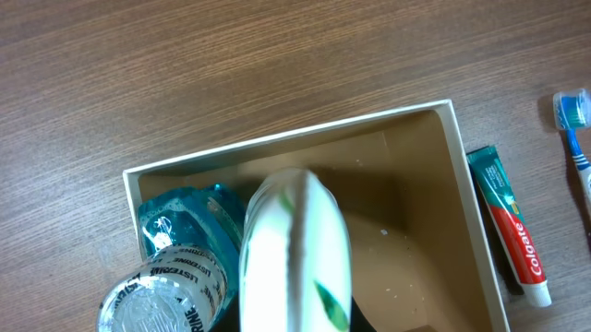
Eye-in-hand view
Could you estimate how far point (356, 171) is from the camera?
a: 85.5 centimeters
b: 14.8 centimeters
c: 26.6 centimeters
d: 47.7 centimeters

c

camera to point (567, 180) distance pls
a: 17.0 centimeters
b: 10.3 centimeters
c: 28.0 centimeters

c

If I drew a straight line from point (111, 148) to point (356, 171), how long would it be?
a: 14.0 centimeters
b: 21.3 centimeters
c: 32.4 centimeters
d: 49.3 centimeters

b

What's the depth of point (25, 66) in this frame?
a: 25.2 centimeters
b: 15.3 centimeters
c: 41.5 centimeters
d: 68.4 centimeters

a

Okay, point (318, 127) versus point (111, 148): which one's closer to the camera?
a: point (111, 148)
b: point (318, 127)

b

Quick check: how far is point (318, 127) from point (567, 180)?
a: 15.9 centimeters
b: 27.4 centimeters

b

